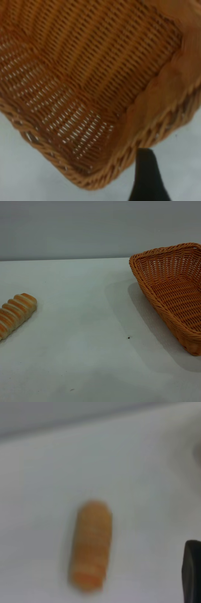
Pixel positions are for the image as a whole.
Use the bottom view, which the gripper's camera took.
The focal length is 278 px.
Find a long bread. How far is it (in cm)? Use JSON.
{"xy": [91, 543], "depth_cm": 43.4}
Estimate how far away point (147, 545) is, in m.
0.486
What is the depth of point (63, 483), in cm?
54.3
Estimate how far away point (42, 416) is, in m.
0.605
